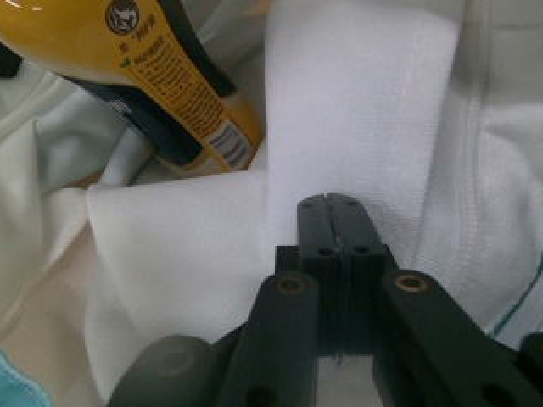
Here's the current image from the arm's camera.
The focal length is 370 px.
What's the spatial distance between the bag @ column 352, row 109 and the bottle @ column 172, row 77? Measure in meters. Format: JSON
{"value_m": 0.078}

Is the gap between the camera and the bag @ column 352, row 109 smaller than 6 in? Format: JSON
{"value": true}

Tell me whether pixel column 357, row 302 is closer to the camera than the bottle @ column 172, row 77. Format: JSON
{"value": true}

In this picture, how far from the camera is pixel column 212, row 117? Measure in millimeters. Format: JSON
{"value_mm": 174}

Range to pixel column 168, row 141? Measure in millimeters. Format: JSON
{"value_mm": 174}

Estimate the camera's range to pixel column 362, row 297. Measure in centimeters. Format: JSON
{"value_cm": 7.7}

